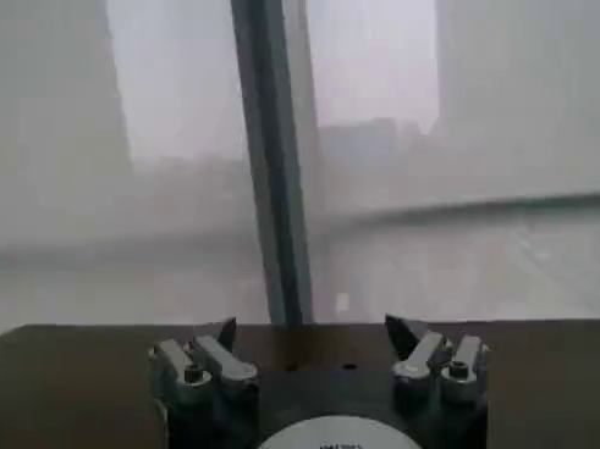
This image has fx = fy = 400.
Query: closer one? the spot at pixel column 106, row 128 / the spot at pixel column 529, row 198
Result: spot at pixel column 529, row 198
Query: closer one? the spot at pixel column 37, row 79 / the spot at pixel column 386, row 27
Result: spot at pixel column 386, row 27
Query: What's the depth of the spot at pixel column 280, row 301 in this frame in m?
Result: 0.863
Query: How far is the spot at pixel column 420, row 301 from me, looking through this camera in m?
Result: 0.814
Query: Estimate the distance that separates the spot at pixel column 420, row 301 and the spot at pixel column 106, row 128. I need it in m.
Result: 0.756
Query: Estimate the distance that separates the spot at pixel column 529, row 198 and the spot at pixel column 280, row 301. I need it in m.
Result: 0.527
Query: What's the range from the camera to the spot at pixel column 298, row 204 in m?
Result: 0.824
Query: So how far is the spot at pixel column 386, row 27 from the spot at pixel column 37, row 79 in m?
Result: 0.739
